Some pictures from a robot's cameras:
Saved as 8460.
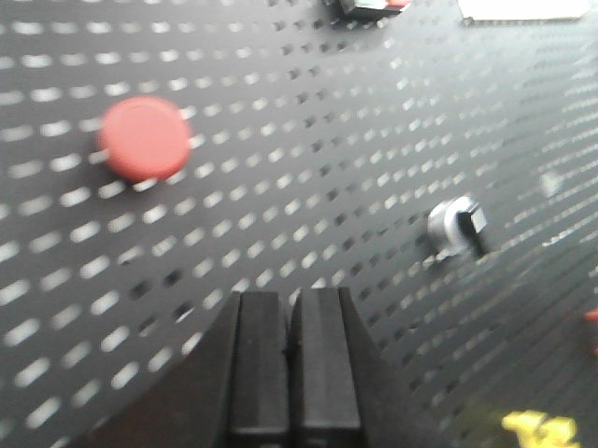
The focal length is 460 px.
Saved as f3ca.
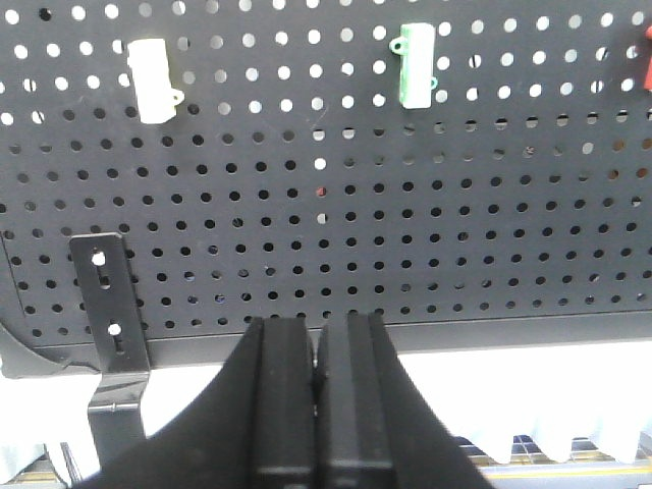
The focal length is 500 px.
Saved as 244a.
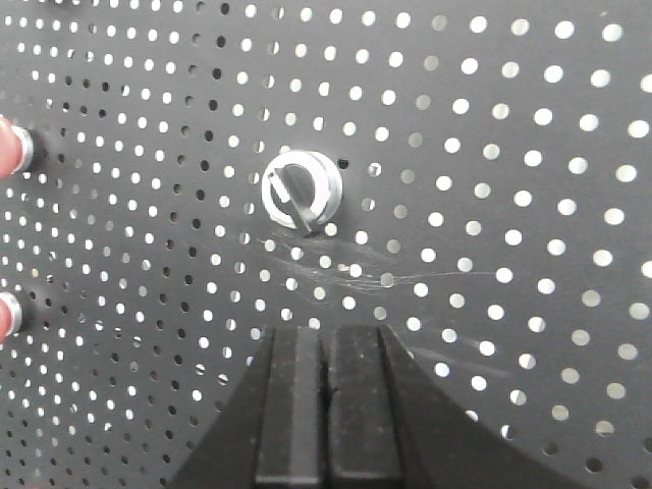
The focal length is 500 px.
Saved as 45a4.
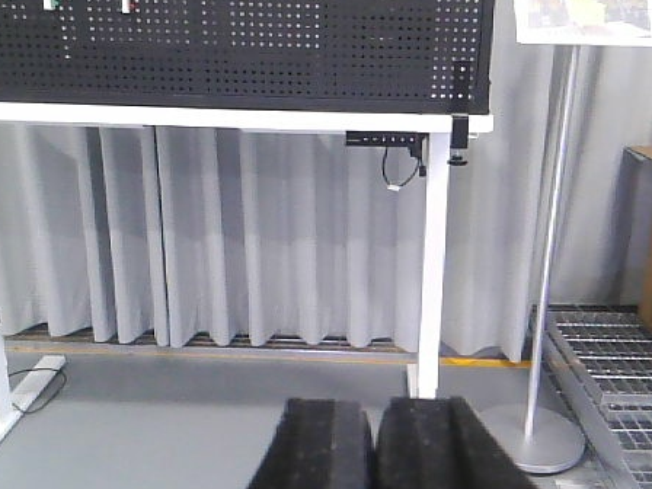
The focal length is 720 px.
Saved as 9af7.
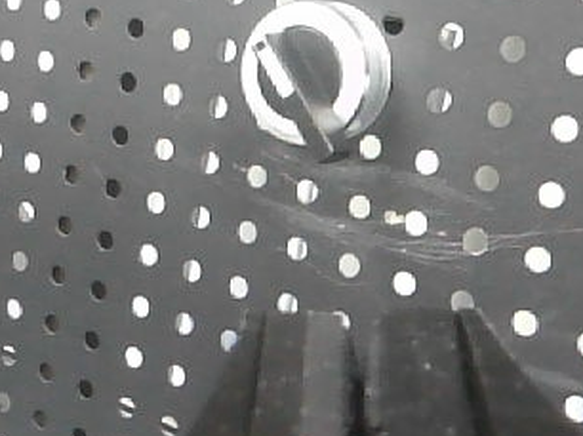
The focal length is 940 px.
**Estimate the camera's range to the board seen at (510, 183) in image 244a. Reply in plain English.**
From the lens, the board seen at (510, 183) in image 244a is about 21.2 cm away.

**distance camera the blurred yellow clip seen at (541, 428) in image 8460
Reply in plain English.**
From the lens, the blurred yellow clip seen at (541, 428) in image 8460 is about 30.0 cm away.

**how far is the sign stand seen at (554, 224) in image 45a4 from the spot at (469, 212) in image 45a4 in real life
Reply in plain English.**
The straight-line distance between the spot at (469, 212) in image 45a4 and the sign stand seen at (554, 224) in image 45a4 is 46.3 cm.

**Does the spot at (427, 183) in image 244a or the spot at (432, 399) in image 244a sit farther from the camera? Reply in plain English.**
Of the spot at (427, 183) in image 244a and the spot at (432, 399) in image 244a, the more remote from the camera is the spot at (427, 183) in image 244a.

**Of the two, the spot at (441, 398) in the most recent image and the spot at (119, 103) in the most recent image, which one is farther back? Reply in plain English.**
Of the spot at (441, 398) in the most recent image and the spot at (119, 103) in the most recent image, the more distant from the viewpoint is the spot at (119, 103) in the most recent image.

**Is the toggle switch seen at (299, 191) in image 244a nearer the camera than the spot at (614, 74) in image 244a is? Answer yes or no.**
No

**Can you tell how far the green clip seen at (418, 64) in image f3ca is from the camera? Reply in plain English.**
From where the picture was taken, the green clip seen at (418, 64) in image f3ca is about 23.9 cm away.

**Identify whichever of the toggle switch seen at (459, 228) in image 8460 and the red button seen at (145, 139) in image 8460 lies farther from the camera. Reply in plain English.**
Of the toggle switch seen at (459, 228) in image 8460 and the red button seen at (145, 139) in image 8460, the one farther from the camera is the toggle switch.

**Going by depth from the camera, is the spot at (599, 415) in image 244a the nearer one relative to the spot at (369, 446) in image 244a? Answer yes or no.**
No

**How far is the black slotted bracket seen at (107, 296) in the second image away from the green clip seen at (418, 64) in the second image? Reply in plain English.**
The direct distance between the black slotted bracket seen at (107, 296) in the second image and the green clip seen at (418, 64) in the second image works out to 21.5 cm.

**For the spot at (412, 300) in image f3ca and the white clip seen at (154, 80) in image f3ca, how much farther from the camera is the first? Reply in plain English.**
Depth-wise, the spot at (412, 300) in image f3ca exceeds the white clip seen at (154, 80) in image f3ca by 6.3 cm.

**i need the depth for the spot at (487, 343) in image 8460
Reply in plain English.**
Measured from the camera, the spot at (487, 343) in image 8460 is 34.1 cm away.

